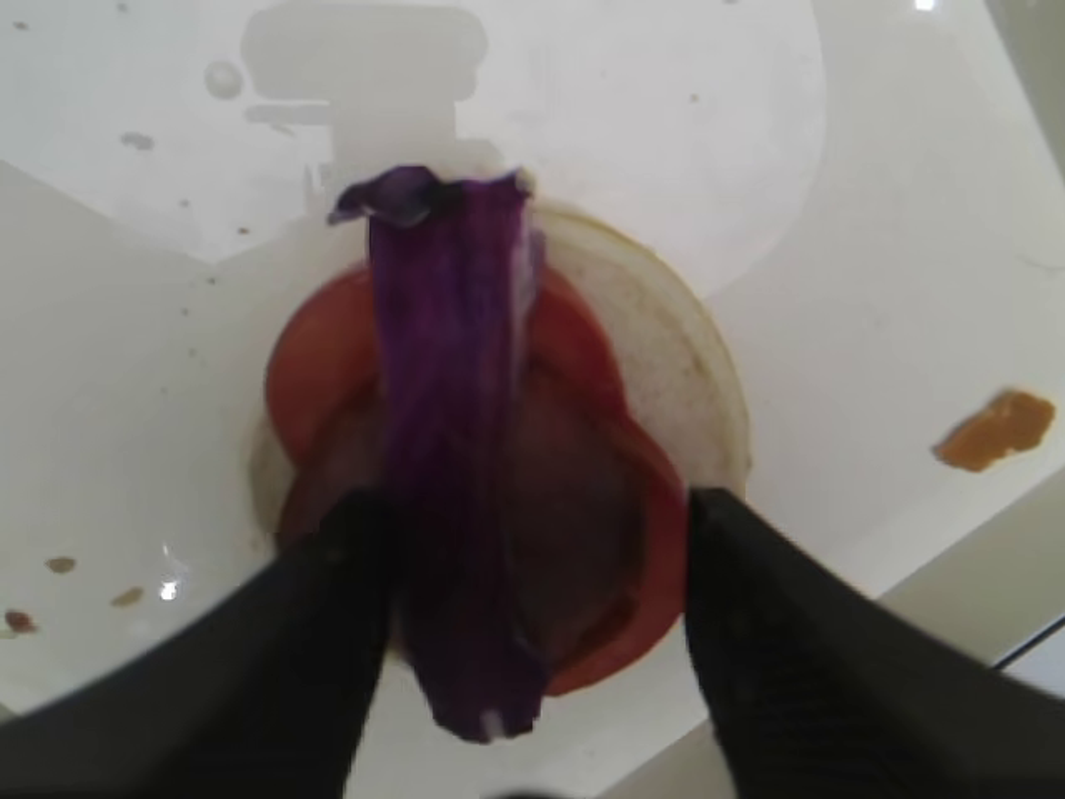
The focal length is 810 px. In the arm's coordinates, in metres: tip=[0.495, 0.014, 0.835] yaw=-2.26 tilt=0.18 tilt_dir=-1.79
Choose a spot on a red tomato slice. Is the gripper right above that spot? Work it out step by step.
Red tomato slice: at (318, 358)
Going straight down, the gripper lands at: (533, 527)
Error right in the image ≈ -0.032 m
Error up in the image ≈ 0.026 m
Image right, in the arm's axes = (cos(yaw), sin(yaw)) = (cos(-2.26), sin(-2.26)) = (-0.636, -0.772)
Image up, in the arm's axes = (-sin(yaw), cos(yaw)) = (0.772, -0.636)
Move = error right · image right + error up · image up = -0.032 · (-0.636, -0.772) + 0.026 · (0.772, -0.636) = (0.040, 0.008) m
New position = tip + move = (0.495, 0.014) + (0.040, 0.008) = (0.535, 0.022) m
Distance to move = √(0.040² + 0.008²) = 0.041 m
Lined up (within 0.02 m)? 0.041 ≥ 0.02, so no
